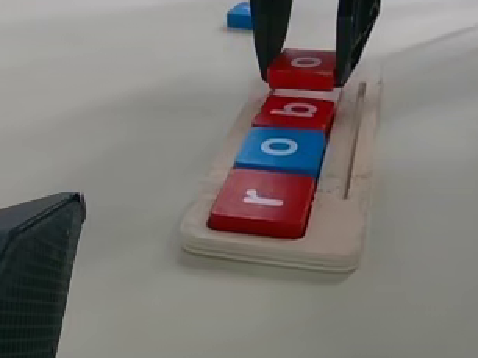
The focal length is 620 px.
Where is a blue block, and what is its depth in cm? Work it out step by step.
Pixel: (271, 149)
Edges: (242, 144), (322, 154)
Size in pixels = √((322 - 242)² + (154 - 144)²) = 81 px
Actual size ≈ 3.1 cm
Depth = focal length × actual size / size in pixels = 620 × 3.1 / 81 = 23.7 cm
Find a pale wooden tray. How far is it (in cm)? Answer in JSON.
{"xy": [330, 247], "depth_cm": 18.3}
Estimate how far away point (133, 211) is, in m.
0.216
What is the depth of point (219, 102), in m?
0.290
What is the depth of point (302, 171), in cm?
21.6
